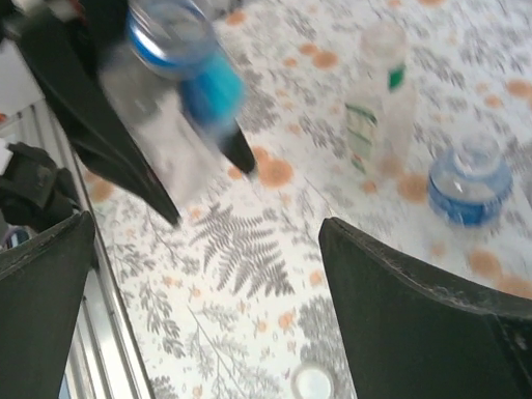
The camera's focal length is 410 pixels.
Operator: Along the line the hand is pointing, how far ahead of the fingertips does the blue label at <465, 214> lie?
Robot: Roughly 12.1 cm.
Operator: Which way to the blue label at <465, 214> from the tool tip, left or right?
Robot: Right.
